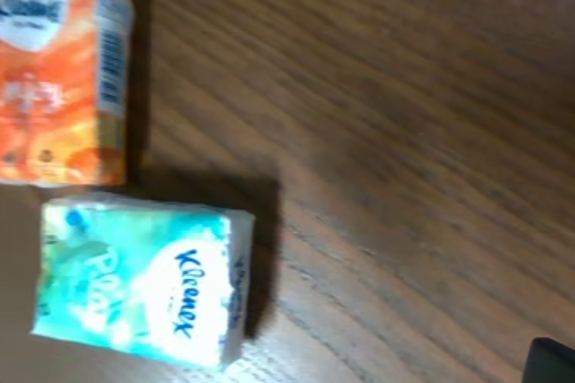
(1) If the camera pans steadily, which direction, right or left, keeps the crinkled packet seen at 54,18 in view the longest?
A. right
B. left
Solution: B.
(2) With pixel rows counted downward from the top edge, which has the smaller row number, the crinkled packet seen at 54,18 or the green packet seen at 145,259?
A. the crinkled packet
B. the green packet
Solution: A.
(3) If you cropped inward from the right edge of this photo, which would be cut off first, the green packet seen at 145,259 or the crinkled packet seen at 54,18?
A. the crinkled packet
B. the green packet
Solution: B.
(4) Suppose the image were accidentally flipped top-to-bottom. On which side of centre would the green packet seen at 145,259 then be, left or right?
A. left
B. right
Solution: A.
